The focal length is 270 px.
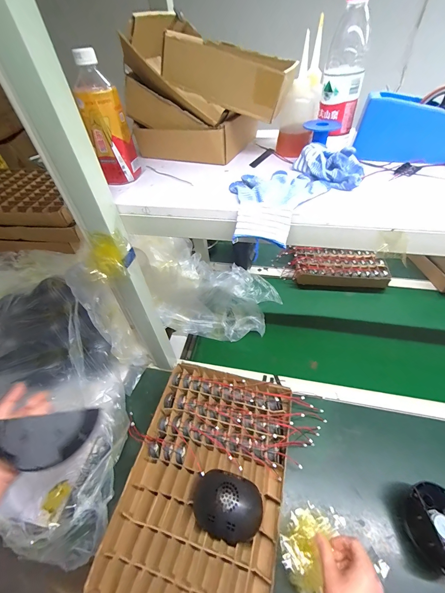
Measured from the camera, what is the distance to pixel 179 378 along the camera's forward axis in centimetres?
71.4

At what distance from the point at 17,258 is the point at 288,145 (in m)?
0.978

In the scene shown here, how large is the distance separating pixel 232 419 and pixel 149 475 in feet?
0.752

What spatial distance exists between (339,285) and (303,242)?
0.607 meters

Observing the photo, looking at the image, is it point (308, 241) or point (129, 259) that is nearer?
point (308, 241)

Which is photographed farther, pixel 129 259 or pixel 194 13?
pixel 194 13

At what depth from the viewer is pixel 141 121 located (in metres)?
0.527

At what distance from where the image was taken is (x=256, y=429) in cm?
61.7

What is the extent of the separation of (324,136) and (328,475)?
69.1 cm

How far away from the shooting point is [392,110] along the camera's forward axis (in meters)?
0.444

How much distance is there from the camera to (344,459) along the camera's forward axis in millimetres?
611

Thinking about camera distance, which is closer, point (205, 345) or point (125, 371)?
point (125, 371)

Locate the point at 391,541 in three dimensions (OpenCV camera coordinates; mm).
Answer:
(323, 468, 518)

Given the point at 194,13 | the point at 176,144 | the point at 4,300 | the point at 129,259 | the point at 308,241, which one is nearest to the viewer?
the point at 308,241

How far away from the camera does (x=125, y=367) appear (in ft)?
2.546

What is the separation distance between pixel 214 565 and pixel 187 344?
54.8 centimetres

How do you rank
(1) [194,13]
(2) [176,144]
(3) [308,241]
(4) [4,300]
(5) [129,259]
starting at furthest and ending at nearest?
1. (4) [4,300]
2. (1) [194,13]
3. (2) [176,144]
4. (5) [129,259]
5. (3) [308,241]

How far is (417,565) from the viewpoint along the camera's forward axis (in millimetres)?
499

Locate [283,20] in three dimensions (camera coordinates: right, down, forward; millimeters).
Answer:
(181, -822, 784)

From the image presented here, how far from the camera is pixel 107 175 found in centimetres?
47.2

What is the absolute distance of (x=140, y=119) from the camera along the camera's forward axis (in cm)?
52.0

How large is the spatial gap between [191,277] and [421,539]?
2.725 feet

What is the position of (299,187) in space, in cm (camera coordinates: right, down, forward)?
(12.1, -17.1, 41.7)
